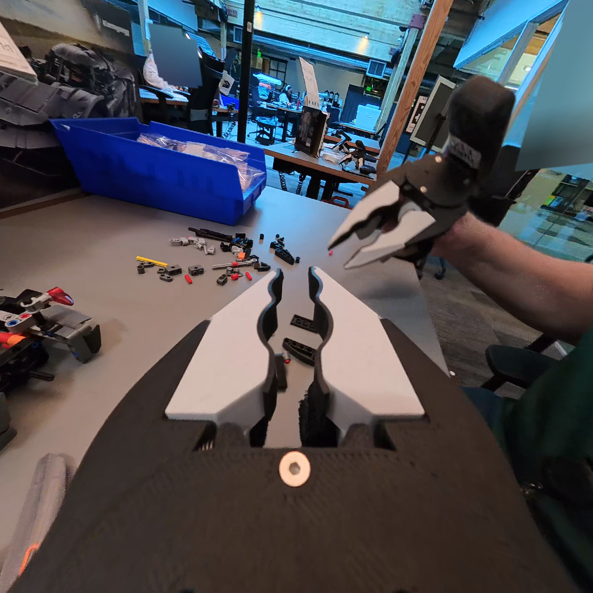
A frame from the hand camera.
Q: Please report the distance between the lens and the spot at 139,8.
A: That's 4640 millimeters.
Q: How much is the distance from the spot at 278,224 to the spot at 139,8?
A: My estimate is 7274 millimeters.
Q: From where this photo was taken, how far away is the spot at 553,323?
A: 335 millimeters from the camera.
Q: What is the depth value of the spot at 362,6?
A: Looks like 4812 millimeters.
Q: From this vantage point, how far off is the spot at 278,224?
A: Somewhere near 496 millimeters.
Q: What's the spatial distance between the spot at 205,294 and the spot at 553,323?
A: roughly 456 millimeters
